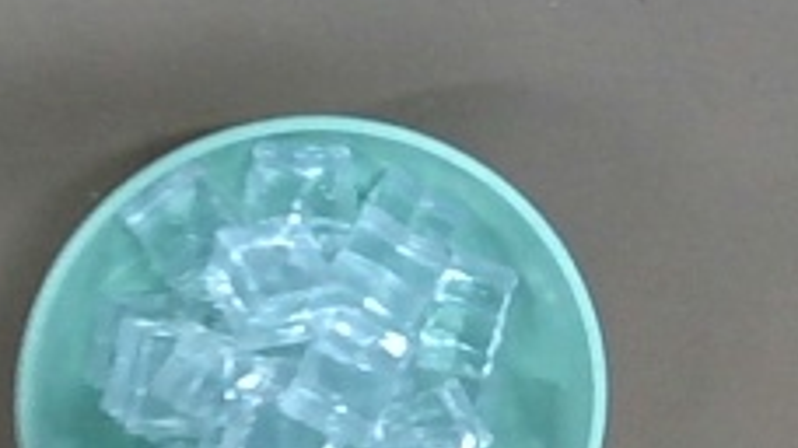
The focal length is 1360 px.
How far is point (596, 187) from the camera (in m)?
0.36
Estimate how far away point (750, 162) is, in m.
0.36
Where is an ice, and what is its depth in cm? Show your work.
Pixel: (306, 372)
Opposite edges: (115, 296), (520, 431)
Span in the image = sqrt((520 - 115)^2 + (431 - 296)^2) = 427 px
Actual span: about 10.2 cm
Distance from the camera = focal length * actual span / span in the image = 1360 * 10.2 / 427 = 32.5 cm
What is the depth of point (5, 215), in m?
0.35
